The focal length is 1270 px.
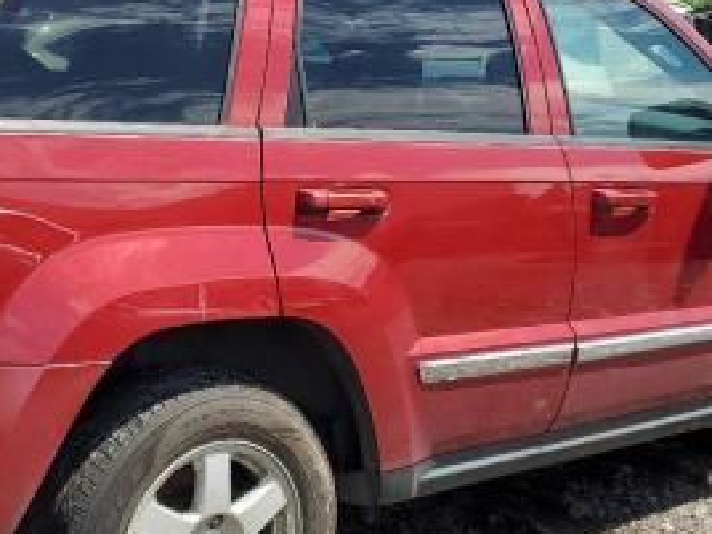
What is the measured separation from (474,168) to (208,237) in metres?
0.84

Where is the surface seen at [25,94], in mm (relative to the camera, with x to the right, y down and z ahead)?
(-662, -346, 2507)

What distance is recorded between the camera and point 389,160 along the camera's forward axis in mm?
3063

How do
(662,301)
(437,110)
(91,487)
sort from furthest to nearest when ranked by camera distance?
(662,301)
(437,110)
(91,487)

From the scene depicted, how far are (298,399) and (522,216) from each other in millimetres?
767

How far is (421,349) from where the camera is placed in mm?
3168

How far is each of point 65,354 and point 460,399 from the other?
119cm

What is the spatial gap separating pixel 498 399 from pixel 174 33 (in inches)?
52.1

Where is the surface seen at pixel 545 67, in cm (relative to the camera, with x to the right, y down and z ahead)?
(52, -55, 358)

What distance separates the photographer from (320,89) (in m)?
3.01

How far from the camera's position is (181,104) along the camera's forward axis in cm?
275

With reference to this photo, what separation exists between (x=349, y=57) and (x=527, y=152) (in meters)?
0.60

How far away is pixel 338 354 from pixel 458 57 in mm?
897

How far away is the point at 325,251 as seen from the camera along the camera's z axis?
291 centimetres

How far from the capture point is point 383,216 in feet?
9.96

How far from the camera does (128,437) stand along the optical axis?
103 inches

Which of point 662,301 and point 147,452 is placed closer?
point 147,452

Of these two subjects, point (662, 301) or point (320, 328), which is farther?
point (662, 301)

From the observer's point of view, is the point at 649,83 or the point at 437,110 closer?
the point at 437,110

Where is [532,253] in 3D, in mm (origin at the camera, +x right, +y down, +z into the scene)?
(463, -35, 3426)

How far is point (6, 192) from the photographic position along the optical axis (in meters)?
2.41

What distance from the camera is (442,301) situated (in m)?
3.20

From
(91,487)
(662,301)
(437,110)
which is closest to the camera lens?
(91,487)
